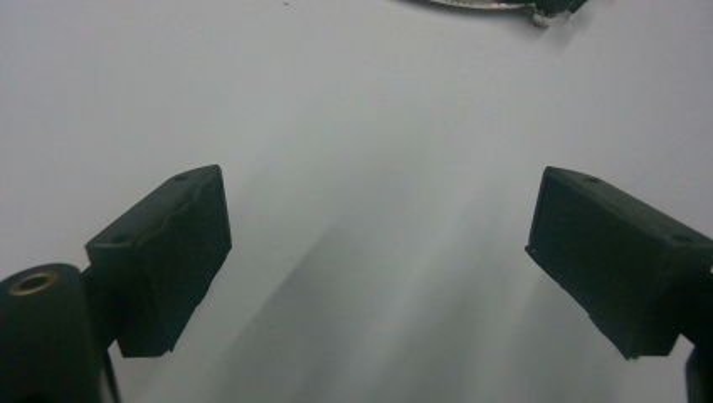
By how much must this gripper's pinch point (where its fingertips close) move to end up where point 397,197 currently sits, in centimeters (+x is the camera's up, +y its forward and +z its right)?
(-0.3, 2.6, 1.0)

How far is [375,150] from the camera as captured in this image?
0.144 metres

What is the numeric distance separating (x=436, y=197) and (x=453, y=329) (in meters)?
0.047

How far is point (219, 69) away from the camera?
0.545ft

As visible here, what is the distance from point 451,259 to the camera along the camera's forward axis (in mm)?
122

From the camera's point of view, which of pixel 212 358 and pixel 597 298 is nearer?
pixel 597 298

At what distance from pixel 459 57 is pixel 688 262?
0.136 metres

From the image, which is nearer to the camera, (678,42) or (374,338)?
(374,338)

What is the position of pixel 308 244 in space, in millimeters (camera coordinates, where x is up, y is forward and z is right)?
(-14, 124, -16)

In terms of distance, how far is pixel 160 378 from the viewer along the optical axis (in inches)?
4.04

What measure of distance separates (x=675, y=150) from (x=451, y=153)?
90mm

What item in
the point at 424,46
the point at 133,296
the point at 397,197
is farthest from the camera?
the point at 424,46

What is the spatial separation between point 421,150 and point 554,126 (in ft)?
0.190

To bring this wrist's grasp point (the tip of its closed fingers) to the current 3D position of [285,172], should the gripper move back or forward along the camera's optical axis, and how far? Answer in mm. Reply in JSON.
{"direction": "forward", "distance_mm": 31}

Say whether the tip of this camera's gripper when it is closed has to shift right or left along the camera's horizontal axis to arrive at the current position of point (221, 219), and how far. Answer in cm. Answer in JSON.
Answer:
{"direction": "left", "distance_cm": 3.9}

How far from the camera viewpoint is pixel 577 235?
0.079 metres

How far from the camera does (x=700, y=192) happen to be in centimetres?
13.5

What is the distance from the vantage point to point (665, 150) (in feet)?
0.474

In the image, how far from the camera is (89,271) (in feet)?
0.205

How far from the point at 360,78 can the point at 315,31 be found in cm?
4.0

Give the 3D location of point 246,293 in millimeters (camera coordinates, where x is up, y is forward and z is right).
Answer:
(-29, 115, -35)

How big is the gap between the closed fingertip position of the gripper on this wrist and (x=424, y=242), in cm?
3.1

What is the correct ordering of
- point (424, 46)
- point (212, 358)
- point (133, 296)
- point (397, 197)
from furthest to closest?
1. point (424, 46)
2. point (397, 197)
3. point (212, 358)
4. point (133, 296)

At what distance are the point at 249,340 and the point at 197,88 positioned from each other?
0.367ft

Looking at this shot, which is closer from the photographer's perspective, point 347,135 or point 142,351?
point 142,351

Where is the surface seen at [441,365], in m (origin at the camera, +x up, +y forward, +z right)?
(-0.047, 0.105, 0.025)

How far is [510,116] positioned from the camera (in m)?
0.153
